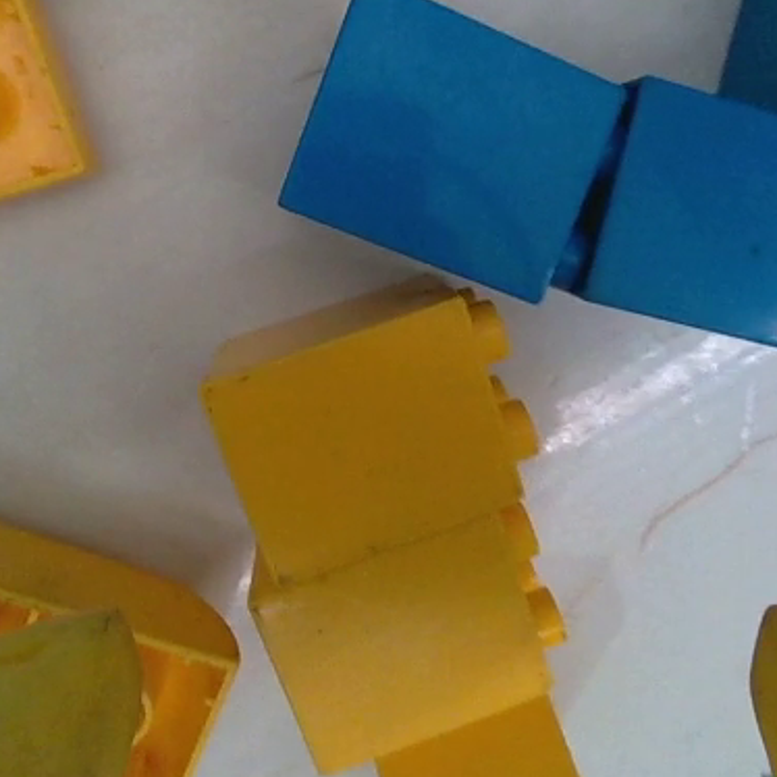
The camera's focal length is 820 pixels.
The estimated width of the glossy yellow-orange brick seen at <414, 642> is 38 millimeters.
